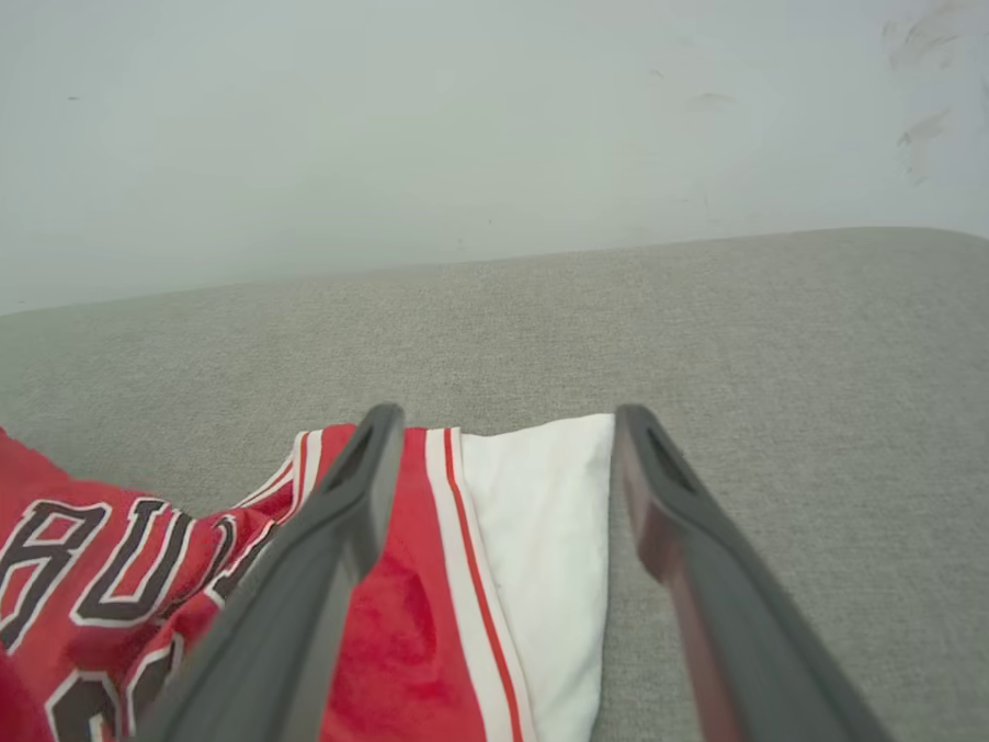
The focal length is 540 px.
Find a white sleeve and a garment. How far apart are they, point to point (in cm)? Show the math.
White sleeve: at (532, 469), depth ~ 24.3 cm
Garment: at (49, 544), depth ~ 17.3 cm
Difference across the image ~ 16.6 cm
Depth difference = 24.3 - 17.3 = 7.0 cm
Distance = sqrt(difference across the image**2 + depth difference**2) = sqrt(16.6**2 + 7.0**2) = 18.0 cm
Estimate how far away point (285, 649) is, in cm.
6.3
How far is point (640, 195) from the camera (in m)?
0.56
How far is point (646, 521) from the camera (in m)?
0.09
